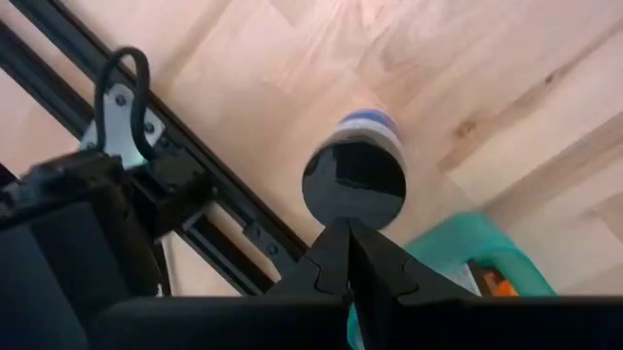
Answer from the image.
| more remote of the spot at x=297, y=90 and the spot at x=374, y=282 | spot at x=297, y=90 |
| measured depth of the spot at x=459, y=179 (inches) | 9 |
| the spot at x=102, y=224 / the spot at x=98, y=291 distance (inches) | 1 |
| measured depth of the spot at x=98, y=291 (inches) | 5 |
